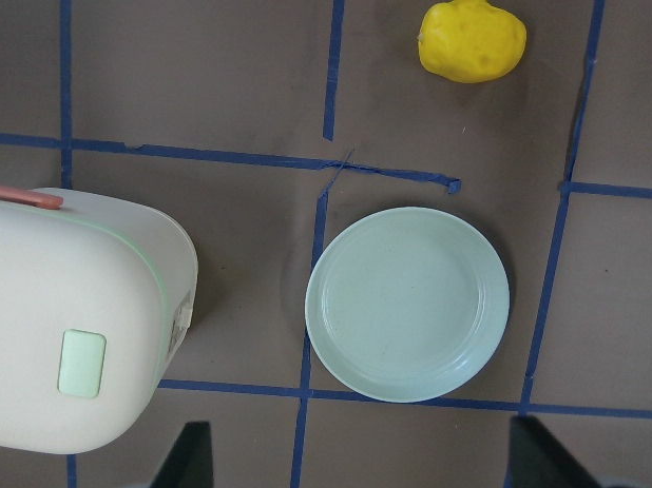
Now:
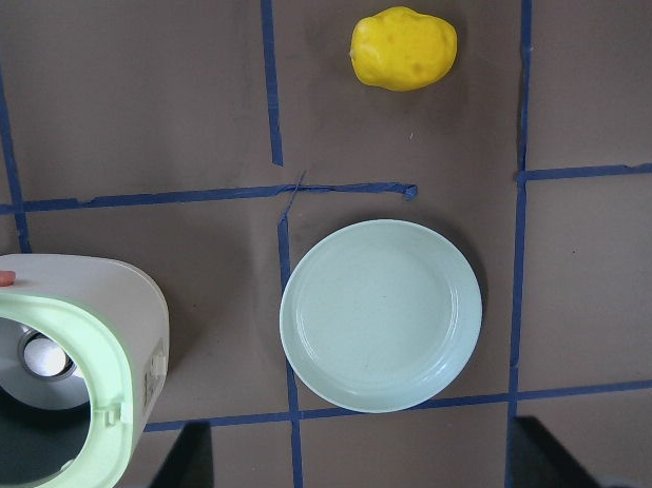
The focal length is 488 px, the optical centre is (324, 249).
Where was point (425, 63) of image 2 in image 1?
[493, 56]
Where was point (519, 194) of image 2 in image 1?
[561, 204]
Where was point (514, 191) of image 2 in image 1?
[556, 200]
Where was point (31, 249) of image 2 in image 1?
[72, 186]
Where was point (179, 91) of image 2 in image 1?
[243, 51]
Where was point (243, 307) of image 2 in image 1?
[270, 276]
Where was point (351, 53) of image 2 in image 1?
[420, 36]
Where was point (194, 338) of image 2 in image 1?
[217, 300]
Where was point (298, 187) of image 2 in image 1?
[343, 164]
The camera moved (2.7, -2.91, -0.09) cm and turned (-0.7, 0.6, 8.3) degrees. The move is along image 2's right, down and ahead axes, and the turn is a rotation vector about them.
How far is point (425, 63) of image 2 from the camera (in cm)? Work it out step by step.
Same point in image 1: (493, 56)
Lens distortion: small
With the camera's turn undone = (493, 56) rotated by (0.7, -0.6, -8.3) degrees = (458, 28)
Parallax in y = 28 - 63 = -35 px
Pixels from centre = 28 - 249 = -221 px
Depth = (focal length * move down - pixels from centre * move ahead) / parallax = (488 * (-2.91) - (-221) * (-0.09)) / (-35) = (-1420.08 - 19.89) / (-35) = -1439.97 / (-35) = 41.1 cm
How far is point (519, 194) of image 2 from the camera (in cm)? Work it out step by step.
Same point in image 1: (561, 204)
Lens distortion: small
With the camera's turn undone = (561, 204) rotated by (0.7, -0.6, -8.3) degrees = (546, 165)
Parallax in y = 165 - 194 = -29 px
Pixels from centre = 165 - 249 = -84 px
Depth = (focal length * move down - pixels from centre * move ahead) / parallax = (488 * (-2.91) - (-84) * (-0.09)) / (-29) = (-1420.08 - 7.56) / (-29) = -1427.64 / (-29) = 49.2 cm
